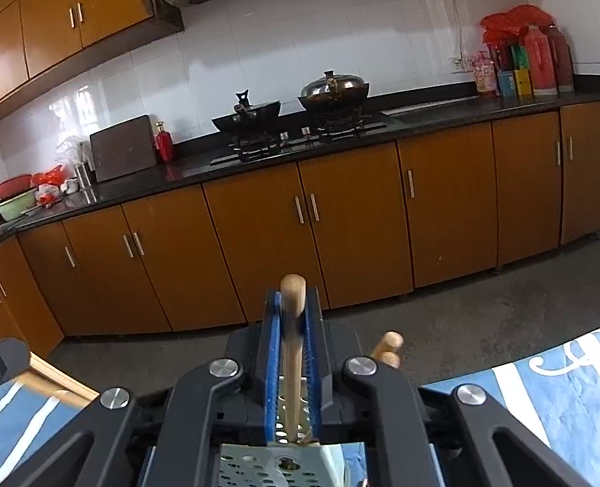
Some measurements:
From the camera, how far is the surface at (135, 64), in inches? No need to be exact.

64 inches or so.

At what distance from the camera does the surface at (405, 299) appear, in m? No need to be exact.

It's roughly 1.53 meters from the lens.

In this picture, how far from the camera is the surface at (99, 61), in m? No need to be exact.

Roughly 1.53 meters.

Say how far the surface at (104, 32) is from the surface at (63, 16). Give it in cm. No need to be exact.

Around 30 centimeters, point to point.

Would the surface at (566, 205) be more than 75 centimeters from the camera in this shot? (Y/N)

Y

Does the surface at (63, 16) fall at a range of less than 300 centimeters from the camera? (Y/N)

Y

